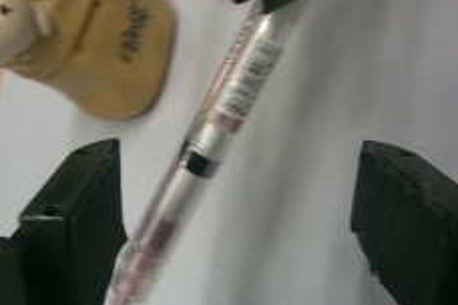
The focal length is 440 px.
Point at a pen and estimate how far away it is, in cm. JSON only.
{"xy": [266, 31], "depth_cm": 10.5}
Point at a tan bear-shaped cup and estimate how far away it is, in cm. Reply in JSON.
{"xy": [75, 27], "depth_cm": 20.8}
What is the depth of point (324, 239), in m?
0.169
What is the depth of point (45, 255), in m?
0.073
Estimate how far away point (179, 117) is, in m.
0.240
